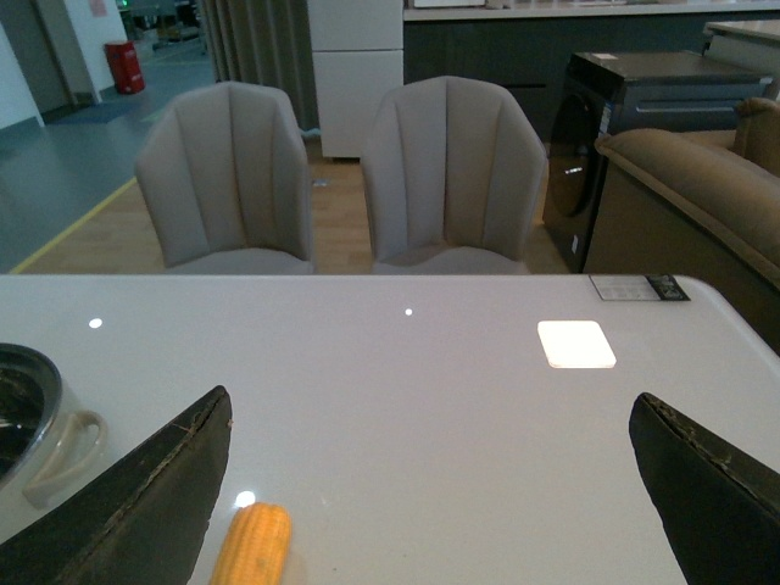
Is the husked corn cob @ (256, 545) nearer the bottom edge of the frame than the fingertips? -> Yes.
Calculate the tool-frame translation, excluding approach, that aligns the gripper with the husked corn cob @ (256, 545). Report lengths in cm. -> 11.2 cm left / 28.4 cm down.
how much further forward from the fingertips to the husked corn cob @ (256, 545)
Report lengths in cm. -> 15.2 cm.
